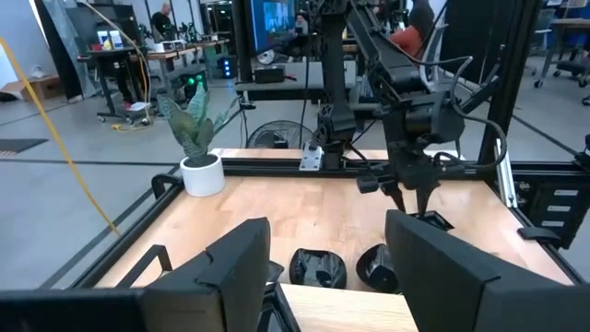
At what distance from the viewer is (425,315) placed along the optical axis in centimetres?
8.0

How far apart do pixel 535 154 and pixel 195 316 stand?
11.321ft

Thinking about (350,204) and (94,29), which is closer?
(350,204)

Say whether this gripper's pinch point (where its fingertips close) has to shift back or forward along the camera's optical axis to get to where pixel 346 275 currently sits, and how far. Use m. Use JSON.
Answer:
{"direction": "forward", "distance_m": 0.332}

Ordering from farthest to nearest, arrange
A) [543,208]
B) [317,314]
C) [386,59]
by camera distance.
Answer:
1. [543,208]
2. [386,59]
3. [317,314]

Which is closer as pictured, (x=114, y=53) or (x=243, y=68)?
(x=243, y=68)

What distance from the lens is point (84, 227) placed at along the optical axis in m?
2.05

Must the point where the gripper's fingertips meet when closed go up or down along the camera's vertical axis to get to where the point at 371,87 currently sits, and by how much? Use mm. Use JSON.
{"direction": "up", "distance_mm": 159}

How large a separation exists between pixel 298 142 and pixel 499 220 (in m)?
1.52

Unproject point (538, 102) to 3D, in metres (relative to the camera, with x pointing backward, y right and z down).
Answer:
(-4.098, 3.353, -0.915)

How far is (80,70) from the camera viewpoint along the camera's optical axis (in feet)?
16.16

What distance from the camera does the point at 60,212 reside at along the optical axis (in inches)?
87.73

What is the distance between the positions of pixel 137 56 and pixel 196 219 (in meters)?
4.33

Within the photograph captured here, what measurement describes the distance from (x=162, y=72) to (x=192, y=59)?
96.7cm

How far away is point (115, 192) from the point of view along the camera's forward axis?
8.098 feet

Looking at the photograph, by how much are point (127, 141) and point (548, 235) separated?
3911 millimetres

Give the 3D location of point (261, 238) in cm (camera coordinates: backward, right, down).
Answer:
(-8.9, -1.1, 2.1)

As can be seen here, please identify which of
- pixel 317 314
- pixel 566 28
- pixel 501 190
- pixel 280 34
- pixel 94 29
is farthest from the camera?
pixel 566 28

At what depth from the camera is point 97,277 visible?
1.576 ft

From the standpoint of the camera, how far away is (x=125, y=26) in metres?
4.04

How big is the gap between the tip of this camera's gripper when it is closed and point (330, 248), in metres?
0.44

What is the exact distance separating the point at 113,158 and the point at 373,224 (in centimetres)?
326.5

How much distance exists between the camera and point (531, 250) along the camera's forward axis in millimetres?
495

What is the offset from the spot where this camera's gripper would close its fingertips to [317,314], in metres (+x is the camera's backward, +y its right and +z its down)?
(-0.131, 0.006, 0.099)

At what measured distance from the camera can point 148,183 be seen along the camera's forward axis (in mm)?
2594

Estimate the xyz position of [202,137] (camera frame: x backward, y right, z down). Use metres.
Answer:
(-0.657, -0.209, -0.068)
